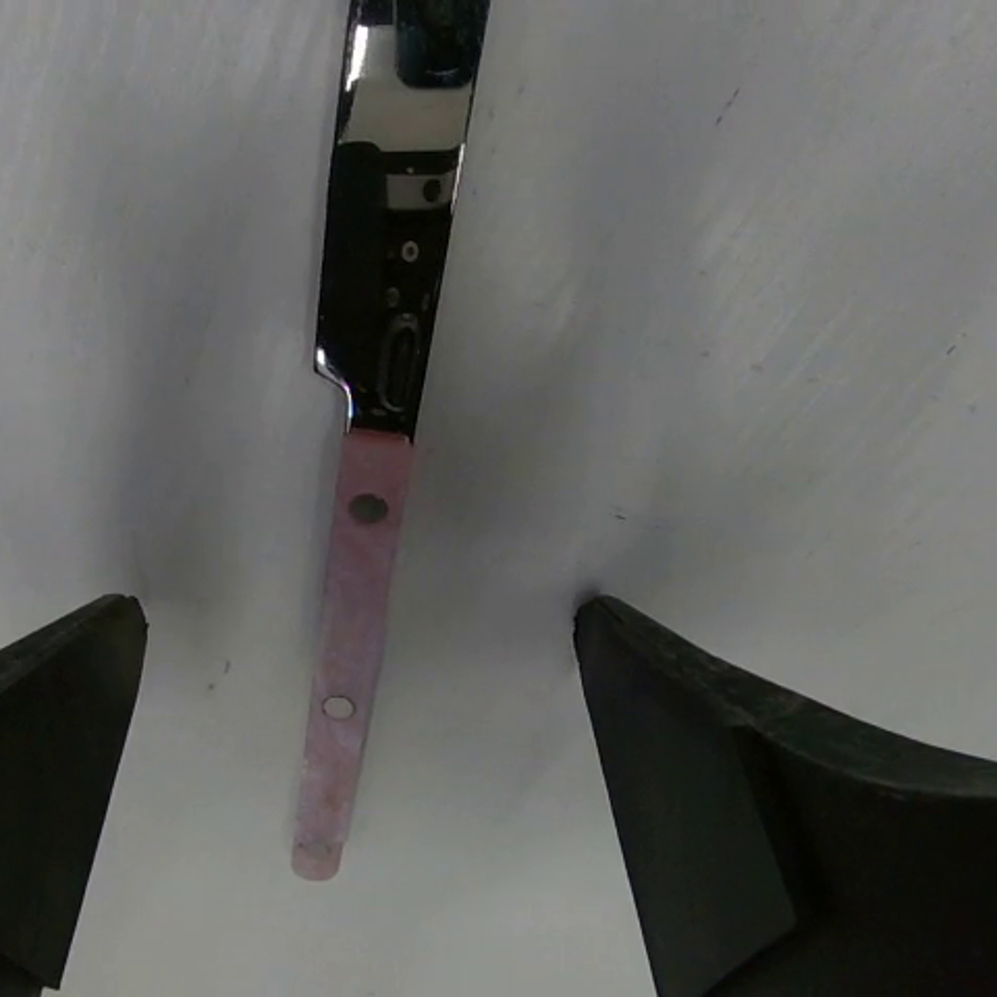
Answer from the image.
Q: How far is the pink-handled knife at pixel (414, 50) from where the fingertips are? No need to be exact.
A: 3 inches
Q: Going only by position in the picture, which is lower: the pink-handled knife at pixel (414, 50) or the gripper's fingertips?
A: the gripper's fingertips
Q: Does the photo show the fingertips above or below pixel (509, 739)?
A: above
